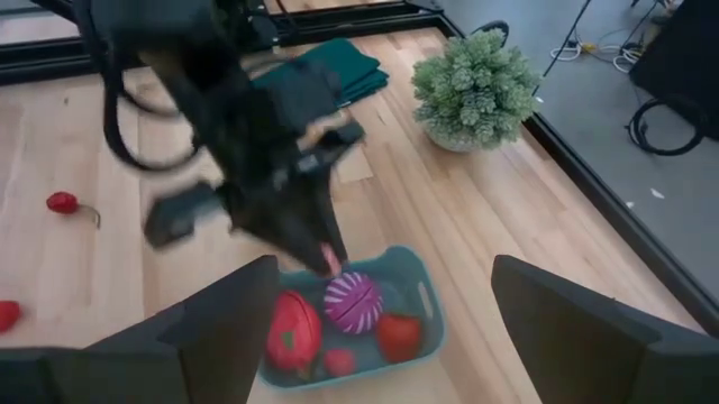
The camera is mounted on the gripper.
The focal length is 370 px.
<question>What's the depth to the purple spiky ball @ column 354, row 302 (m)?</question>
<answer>0.317 meters</answer>
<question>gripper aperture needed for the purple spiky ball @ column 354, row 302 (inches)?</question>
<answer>2.0 inches</answer>
